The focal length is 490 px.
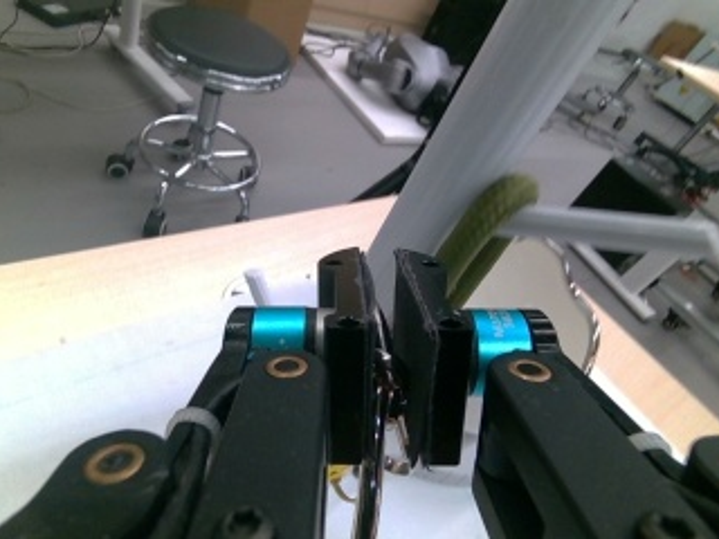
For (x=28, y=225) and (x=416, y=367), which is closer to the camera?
(x=416, y=367)

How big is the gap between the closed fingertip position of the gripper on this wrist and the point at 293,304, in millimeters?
226

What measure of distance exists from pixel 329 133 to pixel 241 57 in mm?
863

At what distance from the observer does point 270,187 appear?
1477 mm

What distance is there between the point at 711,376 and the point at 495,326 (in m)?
2.01

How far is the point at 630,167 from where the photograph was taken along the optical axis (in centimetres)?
181.9

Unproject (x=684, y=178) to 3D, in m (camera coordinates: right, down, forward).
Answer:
(1.906, -0.536, 2.966)

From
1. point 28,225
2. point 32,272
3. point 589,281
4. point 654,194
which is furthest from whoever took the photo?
point 589,281

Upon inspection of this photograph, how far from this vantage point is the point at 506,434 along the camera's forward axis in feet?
0.22

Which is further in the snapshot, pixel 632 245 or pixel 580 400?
pixel 632 245

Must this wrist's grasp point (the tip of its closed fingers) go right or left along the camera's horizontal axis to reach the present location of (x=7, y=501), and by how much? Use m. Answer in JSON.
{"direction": "left", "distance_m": 0.152}

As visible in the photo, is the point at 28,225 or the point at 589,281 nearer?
the point at 28,225

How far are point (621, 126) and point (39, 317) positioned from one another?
12.344ft

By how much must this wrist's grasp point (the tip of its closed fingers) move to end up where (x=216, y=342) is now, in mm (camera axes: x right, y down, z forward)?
(-89, 37, 176)

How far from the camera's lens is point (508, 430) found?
0.07 m

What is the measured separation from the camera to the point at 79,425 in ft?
0.75

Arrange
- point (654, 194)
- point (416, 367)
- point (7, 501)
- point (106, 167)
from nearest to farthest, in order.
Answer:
point (416, 367)
point (7, 501)
point (106, 167)
point (654, 194)

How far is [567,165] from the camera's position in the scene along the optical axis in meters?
2.55

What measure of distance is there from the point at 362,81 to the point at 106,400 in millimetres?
2171

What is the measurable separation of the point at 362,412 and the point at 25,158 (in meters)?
1.44

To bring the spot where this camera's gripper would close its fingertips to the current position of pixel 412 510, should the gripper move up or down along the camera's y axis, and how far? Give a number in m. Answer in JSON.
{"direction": "down", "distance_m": 0.125}

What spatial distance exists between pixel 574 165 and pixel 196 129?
204.7cm

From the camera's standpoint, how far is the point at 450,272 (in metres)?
0.11

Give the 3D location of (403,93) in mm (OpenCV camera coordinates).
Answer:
(182, -746, 2071)

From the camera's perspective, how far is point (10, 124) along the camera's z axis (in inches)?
49.20

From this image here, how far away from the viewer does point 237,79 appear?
968mm

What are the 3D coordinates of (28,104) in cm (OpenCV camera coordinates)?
(-94.9, -47.3, 133.1)
